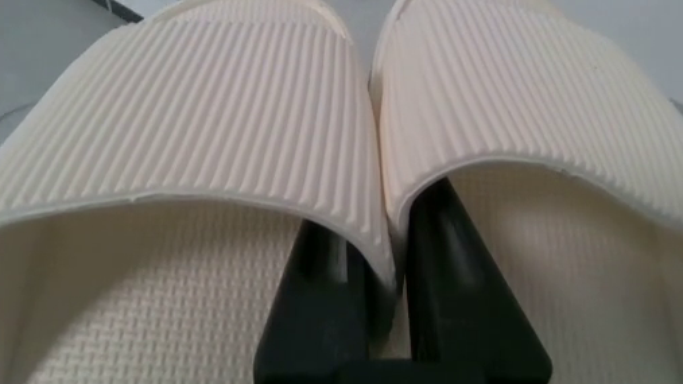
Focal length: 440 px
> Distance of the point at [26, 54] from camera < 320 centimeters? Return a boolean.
True
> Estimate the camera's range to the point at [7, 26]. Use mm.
Approx. 1399 millimeters.
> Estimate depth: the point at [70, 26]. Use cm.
Approx. 138.1 centimeters.
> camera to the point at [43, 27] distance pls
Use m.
Approx. 1.388 meters.
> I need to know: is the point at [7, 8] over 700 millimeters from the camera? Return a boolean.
True
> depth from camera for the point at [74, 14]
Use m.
Approx. 1.398 meters.
